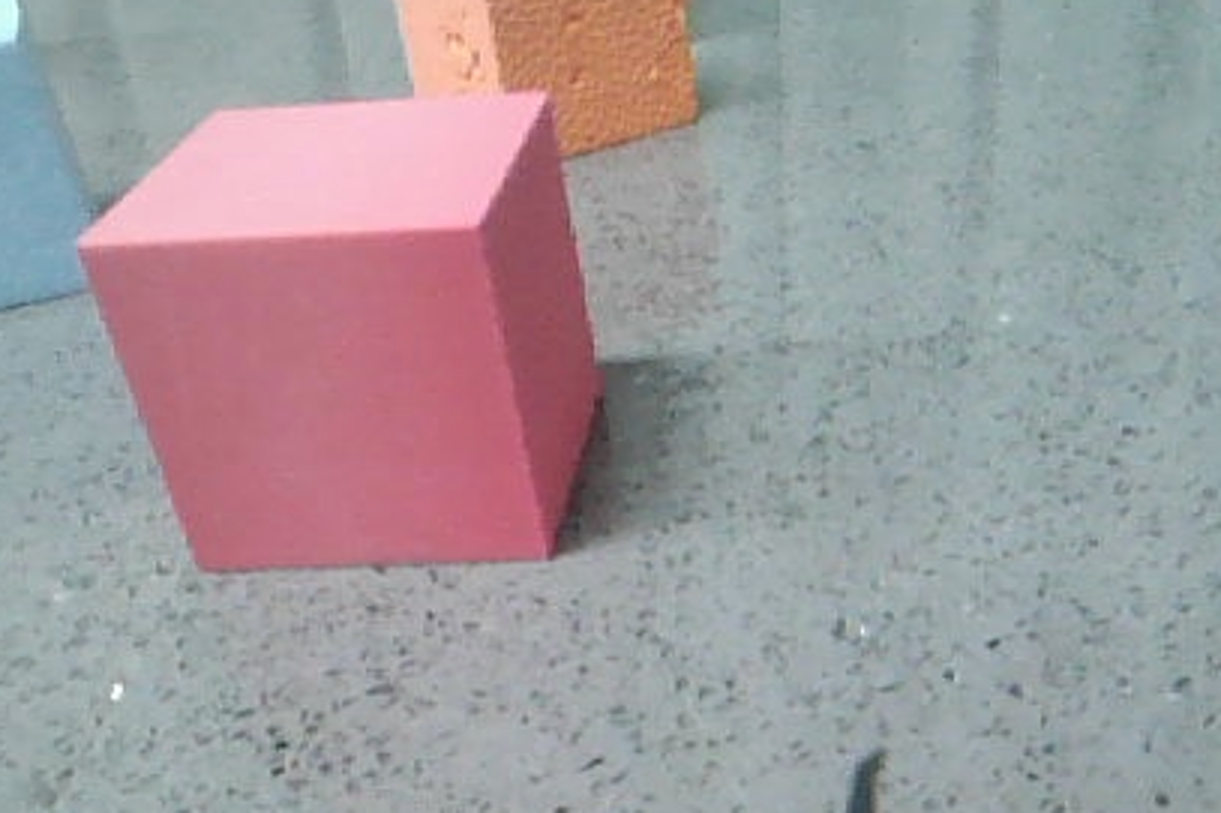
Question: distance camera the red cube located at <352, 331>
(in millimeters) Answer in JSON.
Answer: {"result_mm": 227}

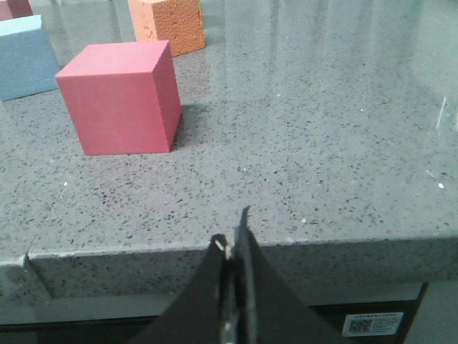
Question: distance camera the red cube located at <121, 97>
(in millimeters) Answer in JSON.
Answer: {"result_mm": 225}

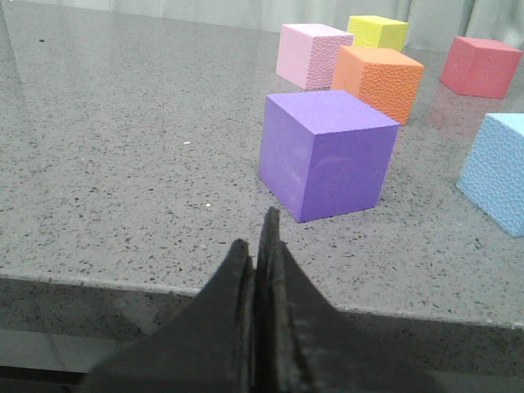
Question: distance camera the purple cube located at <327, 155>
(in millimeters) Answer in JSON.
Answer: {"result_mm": 221}

